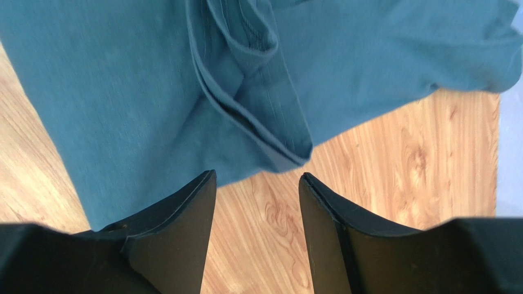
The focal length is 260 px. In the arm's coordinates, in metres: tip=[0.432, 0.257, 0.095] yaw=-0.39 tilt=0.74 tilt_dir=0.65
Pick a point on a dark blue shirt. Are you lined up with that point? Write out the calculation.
Dark blue shirt: pixel (122, 91)
Where the gripper would land if lowered vertically: (221, 147)
Error right in the picture ≈ -0.065 m
Error up in the picture ≈ 0.046 m
Picture right, in the arm's axes = (cos(yaw), sin(yaw)) = (cos(-0.39), sin(-0.39)) = (0.925, -0.380)
Picture up, in the arm's axes = (-sin(yaw), cos(yaw)) = (0.380, 0.925)
Move = error right · picture right + error up · picture up = -0.065 · (0.925, -0.380) + 0.046 · (0.380, 0.925) = (-0.043, 0.067) m
Goal = tip + move = (0.432, 0.257) + (-0.043, 0.067) = (0.389, 0.324) m
Length of the move = √((-0.043)² + 0.067²) = 0.080 m
Lined up (within 0.02 m)? 0.080 ≥ 0.02, so no
